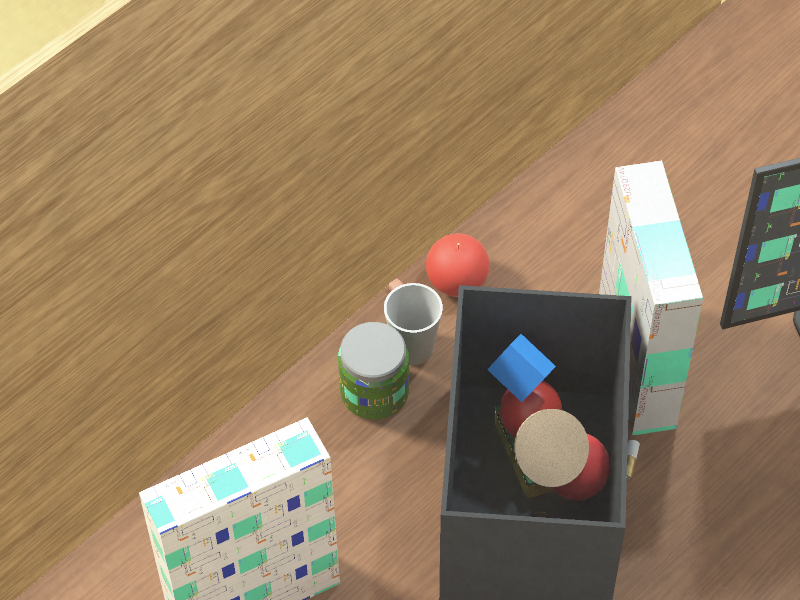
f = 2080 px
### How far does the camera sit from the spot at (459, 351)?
2.41 m

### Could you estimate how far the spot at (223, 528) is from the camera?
2.20 m

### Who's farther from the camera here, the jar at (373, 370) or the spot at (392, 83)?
The spot at (392, 83)

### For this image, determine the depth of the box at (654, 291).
2.32 m

